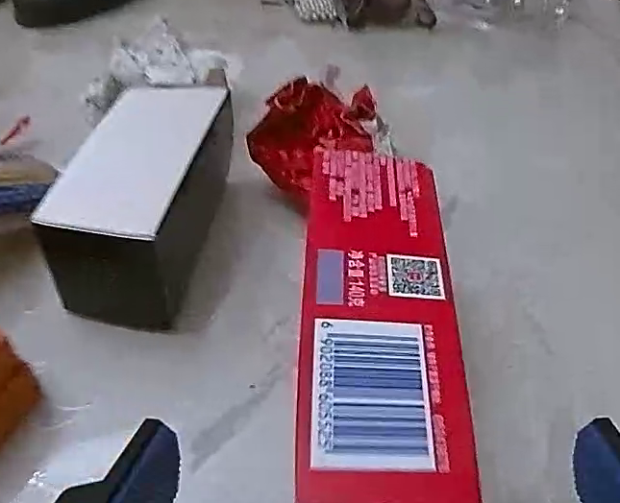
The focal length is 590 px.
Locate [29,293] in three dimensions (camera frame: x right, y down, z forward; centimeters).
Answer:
(-9.6, 1.3, 18.5)

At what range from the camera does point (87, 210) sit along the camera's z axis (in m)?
0.157

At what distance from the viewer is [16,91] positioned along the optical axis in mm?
279

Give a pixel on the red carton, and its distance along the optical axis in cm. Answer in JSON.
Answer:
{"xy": [383, 348], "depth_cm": 11.9}

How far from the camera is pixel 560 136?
0.269 metres

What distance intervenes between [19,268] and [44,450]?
2.89 inches

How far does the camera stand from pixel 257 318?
0.183m

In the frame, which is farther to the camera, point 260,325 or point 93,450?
point 260,325

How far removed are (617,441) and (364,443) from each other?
0.047 metres

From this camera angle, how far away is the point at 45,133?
25.1cm

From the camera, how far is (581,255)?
209 mm

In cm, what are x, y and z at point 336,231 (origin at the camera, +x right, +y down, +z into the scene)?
(0.6, -0.5, 14.3)

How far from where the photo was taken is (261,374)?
0.168 meters

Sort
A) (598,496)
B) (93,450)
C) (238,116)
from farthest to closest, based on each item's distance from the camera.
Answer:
(238,116) → (93,450) → (598,496)

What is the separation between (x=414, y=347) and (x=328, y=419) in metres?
0.025

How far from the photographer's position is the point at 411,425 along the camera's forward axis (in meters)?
0.107

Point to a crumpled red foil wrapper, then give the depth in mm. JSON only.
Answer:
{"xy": [308, 132], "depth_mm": 213}

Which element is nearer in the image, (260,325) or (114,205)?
(114,205)

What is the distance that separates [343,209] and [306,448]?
65 mm
